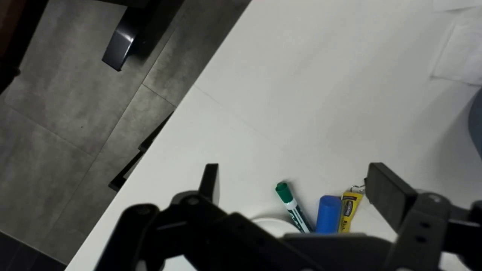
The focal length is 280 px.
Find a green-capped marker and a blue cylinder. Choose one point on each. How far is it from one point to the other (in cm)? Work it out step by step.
Green-capped marker: pixel (281, 188), depth: about 37.7 cm
Blue cylinder: pixel (330, 201), depth: about 37.0 cm
Gap in the image plane: about 6.6 cm
Depth gap = 37.7 - 37.0 = 0.7 cm
Total distance = sqrt(gap in the image plane^2 + depth gap^2) = sqrt(6.6^2 + 0.7^2) = 6.6 cm
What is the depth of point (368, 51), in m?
0.314
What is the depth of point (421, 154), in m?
0.360
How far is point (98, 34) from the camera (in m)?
1.126
